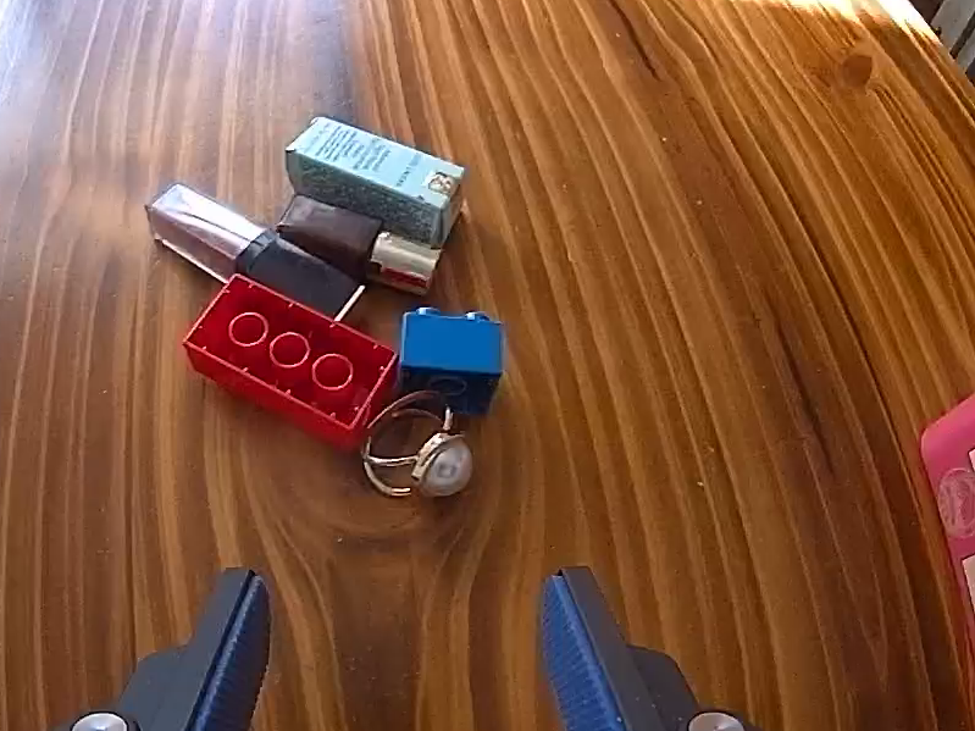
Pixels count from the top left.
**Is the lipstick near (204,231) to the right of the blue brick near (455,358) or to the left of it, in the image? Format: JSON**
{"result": "left"}

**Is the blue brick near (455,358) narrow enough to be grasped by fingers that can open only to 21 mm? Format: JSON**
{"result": false}

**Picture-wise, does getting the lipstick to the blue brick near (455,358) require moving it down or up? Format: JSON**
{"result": "down"}

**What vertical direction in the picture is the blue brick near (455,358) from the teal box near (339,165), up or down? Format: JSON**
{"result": "down"}

